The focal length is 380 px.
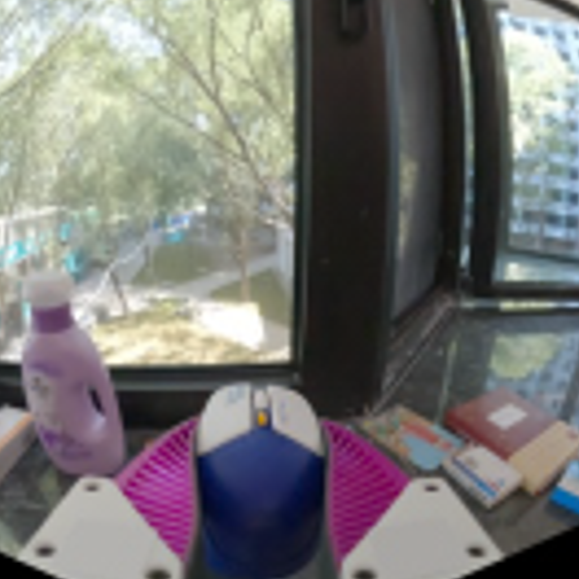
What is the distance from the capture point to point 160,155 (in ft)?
1.52

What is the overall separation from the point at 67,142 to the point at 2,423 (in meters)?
0.41

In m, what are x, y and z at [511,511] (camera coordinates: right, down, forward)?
(0.279, 0.272, 0.349)

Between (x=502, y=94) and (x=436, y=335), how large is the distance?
2.520 ft

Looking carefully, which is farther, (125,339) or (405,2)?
(405,2)

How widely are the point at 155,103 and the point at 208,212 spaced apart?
0.17 metres

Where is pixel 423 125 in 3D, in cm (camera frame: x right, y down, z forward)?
(33.6, -40.0, 84.4)

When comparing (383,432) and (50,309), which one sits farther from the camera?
(383,432)

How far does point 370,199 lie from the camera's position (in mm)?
468

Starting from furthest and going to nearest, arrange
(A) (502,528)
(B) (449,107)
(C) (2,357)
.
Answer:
(B) (449,107), (C) (2,357), (A) (502,528)

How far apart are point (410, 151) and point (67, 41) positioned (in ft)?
2.28

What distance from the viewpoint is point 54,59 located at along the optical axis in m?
0.38

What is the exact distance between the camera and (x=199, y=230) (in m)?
0.51

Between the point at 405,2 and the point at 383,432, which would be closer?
the point at 383,432

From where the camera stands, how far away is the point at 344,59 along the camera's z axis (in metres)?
0.40

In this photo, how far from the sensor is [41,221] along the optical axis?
18.08 inches

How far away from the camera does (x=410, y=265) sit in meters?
0.88

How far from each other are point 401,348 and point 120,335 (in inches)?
21.49

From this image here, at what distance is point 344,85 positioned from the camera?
0.41m

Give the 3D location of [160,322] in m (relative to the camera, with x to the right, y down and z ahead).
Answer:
(-0.188, 0.049, 0.537)

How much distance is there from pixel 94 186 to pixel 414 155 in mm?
671

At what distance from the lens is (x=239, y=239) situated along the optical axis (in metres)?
0.52

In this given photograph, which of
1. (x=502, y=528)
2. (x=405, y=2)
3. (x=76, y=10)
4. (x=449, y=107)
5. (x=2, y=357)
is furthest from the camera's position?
(x=449, y=107)
